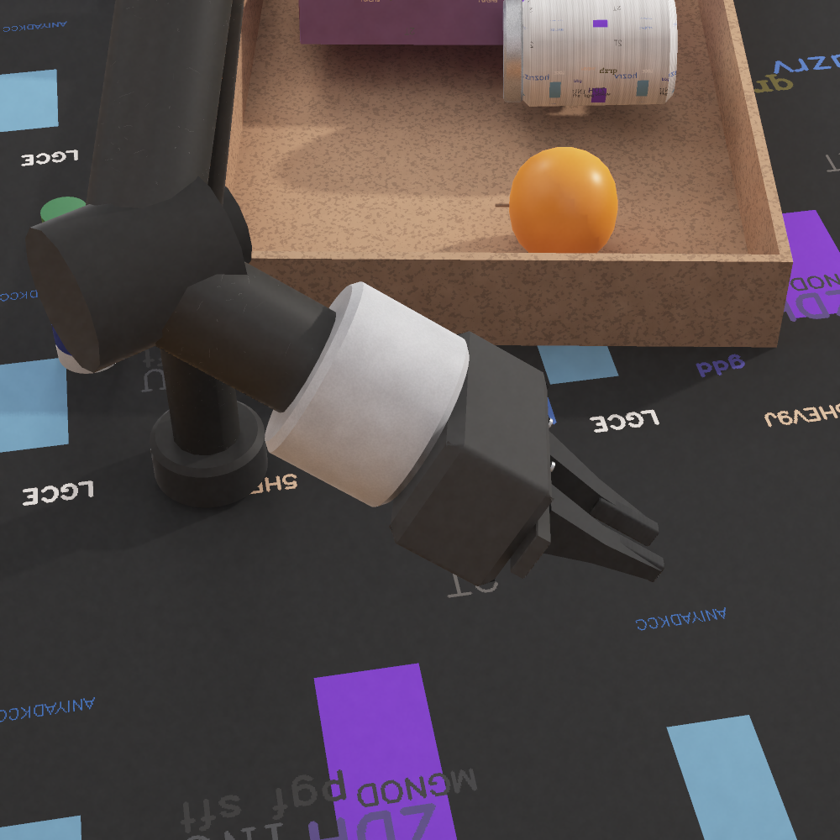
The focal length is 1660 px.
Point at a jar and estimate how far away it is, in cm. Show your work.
Position in the image: (589, 52)
Opposite edges: (503, 53), (676, 53)
Size in pixels = 676 - 503 = 173 px
Real size: about 13.0 cm
Depth = focal length * real size / size in pixels = 1660 * 13.0 / 173 = 124.7 cm
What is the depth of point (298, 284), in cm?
111.4
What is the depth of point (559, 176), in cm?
115.0
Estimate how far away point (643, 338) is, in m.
1.142
